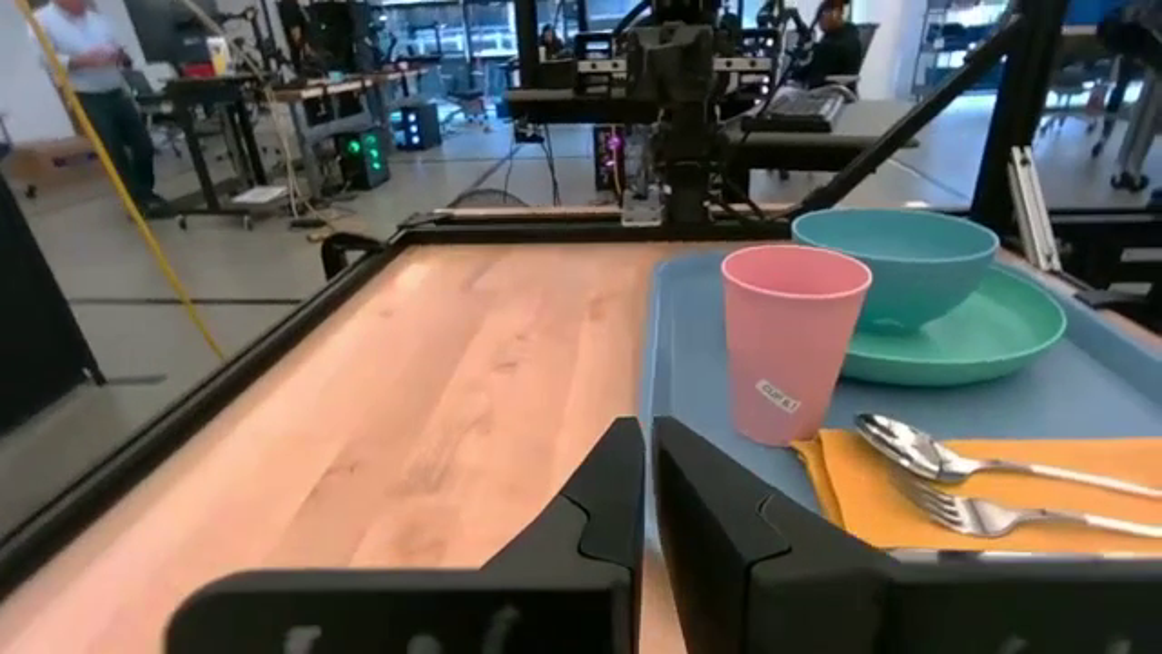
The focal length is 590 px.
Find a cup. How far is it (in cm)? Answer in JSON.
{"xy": [788, 342], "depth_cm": 32.5}
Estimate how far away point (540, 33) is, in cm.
116.2
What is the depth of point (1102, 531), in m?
0.285
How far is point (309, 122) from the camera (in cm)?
387.4
